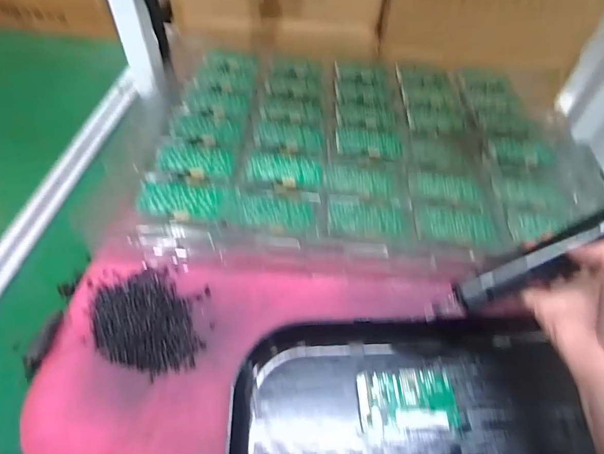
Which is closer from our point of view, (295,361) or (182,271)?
(295,361)

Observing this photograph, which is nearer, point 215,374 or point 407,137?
point 215,374

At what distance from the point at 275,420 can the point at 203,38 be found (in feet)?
3.171

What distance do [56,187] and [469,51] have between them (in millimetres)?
989

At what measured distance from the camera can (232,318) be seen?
1.452ft

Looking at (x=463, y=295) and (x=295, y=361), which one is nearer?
(x=463, y=295)

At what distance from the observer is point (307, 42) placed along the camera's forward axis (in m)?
1.052

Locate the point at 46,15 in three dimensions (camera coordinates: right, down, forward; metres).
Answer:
(-0.636, -0.527, 0.993)

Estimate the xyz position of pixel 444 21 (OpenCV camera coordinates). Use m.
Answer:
(0.358, -0.516, 0.972)

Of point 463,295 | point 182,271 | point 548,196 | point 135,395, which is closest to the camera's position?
point 463,295

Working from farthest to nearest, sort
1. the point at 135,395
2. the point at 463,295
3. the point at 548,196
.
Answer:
the point at 548,196 > the point at 135,395 > the point at 463,295

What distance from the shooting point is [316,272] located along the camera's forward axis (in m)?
0.454

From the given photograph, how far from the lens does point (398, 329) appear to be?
0.427 m

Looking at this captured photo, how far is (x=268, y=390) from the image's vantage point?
0.394m

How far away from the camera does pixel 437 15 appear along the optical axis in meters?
0.966

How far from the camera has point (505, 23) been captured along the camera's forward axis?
969 mm

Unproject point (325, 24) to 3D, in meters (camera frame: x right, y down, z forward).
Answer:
(0.061, -0.529, 1.021)

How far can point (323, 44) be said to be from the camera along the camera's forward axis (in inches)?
41.54

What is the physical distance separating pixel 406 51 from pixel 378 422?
95.5 centimetres

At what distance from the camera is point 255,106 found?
61.0cm

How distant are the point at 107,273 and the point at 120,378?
0.130 metres

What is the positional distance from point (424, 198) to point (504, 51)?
74.2cm

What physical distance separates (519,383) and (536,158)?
327mm
